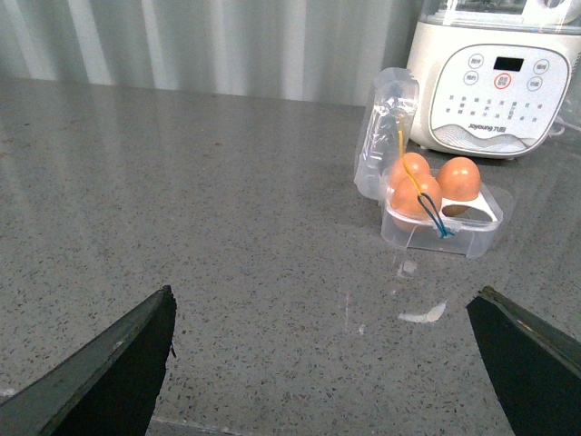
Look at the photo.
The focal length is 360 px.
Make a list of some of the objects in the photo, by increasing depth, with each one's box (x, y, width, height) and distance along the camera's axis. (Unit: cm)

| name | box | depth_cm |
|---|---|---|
| clear plastic egg carton | [381, 183, 123, 75] | 30.8 |
| brown egg | [390, 173, 52, 59] | 31.7 |
| brown egg | [436, 157, 45, 59] | 34.4 |
| brown egg | [388, 152, 42, 37] | 34.5 |
| white kitchen appliance | [408, 0, 173, 158] | 44.8 |

